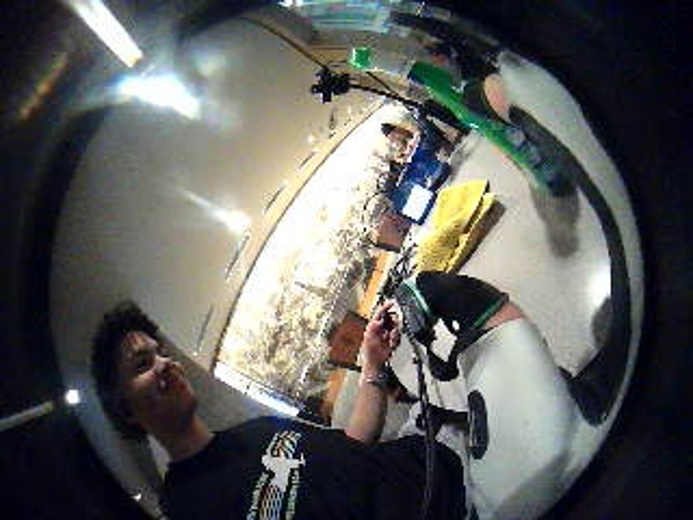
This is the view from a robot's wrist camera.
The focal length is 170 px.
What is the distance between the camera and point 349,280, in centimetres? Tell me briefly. In camera coordinates, point 349,280 has a depth of 396.5 centimetres.
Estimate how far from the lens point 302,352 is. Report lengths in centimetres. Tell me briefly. From the viewpoint of this photo, point 302,352 is 353.9 centimetres away.
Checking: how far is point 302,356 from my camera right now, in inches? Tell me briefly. Along the camera's viewing axis, point 302,356 is 138.5 inches out.
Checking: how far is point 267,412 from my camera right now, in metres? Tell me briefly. The distance between the lens and point 267,412 is 1.025 metres.
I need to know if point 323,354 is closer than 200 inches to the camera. yes
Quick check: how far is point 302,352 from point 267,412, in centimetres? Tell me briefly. The distance of point 302,352 from point 267,412 is about 256.7 centimetres.
